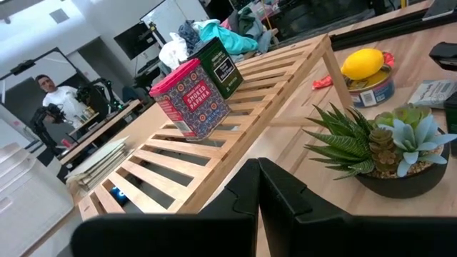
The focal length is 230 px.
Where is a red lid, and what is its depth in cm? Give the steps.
Pixel: (175, 77)
Edges: (151, 96), (197, 59)
Span in pixels = √((197 - 151)² + (96 - 59)²) = 59 px
Actual span ≈ 7.2 cm
Depth = focal length · actual span / span in pixels = 230 · 7.2 / 59 = 28.1 cm
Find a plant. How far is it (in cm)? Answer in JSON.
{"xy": [346, 150], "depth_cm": 26.5}
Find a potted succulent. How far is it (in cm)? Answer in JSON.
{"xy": [388, 150], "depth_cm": 22.5}
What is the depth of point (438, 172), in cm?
23.7
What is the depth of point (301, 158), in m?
0.428
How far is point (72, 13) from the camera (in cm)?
411.9
